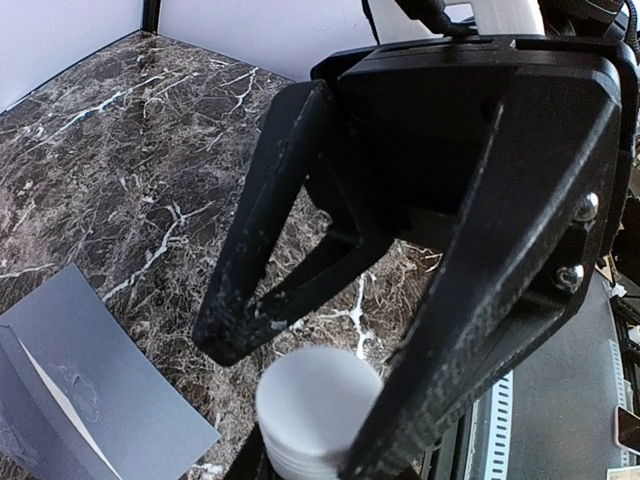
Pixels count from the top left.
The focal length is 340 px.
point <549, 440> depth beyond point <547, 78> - 28 cm.
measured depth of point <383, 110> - 9 cm.
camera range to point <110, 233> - 32 cm.
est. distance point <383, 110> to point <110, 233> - 33 cm.
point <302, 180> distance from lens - 9 cm.
